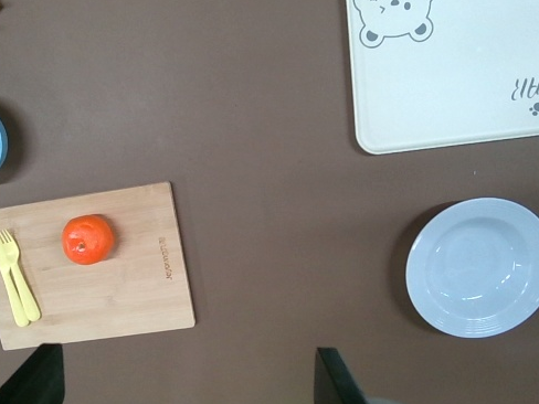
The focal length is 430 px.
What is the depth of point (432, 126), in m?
0.633
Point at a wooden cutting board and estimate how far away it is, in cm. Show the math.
Position in the image: (136, 293)
Edge pixels: (70, 198), (92, 339)
Size in pixels = sqrt((92 - 70)**2 + (339 - 198)**2) = 143 px
Actual size ~ 23.6 cm
Depth = focal length * actual size / size in pixels = 430 * 23.6 / 143 = 71.0 cm
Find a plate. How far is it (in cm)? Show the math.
Position in the image: (482, 263)
Edge pixels: (481, 199), (481, 337)
Size in pixels = 337 - 199 = 138 px
Actual size ~ 22.2 cm
Depth = focal length * actual size / size in pixels = 430 * 22.2 / 138 = 69.2 cm
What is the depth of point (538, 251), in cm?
64.5
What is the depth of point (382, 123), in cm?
63.5
